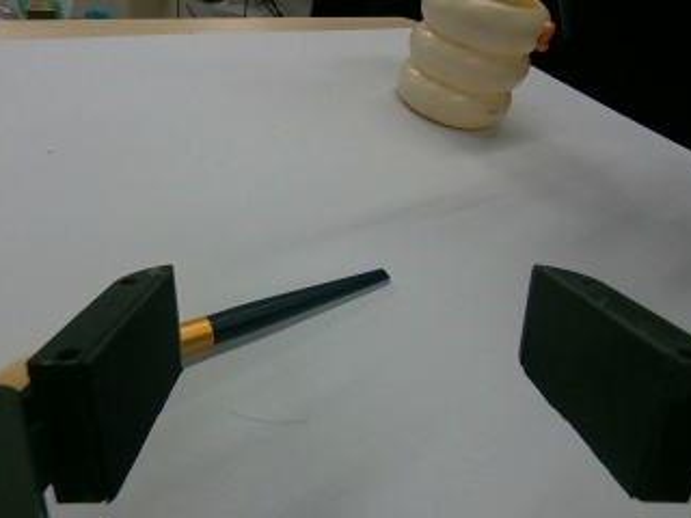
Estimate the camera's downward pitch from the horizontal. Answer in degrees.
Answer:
42
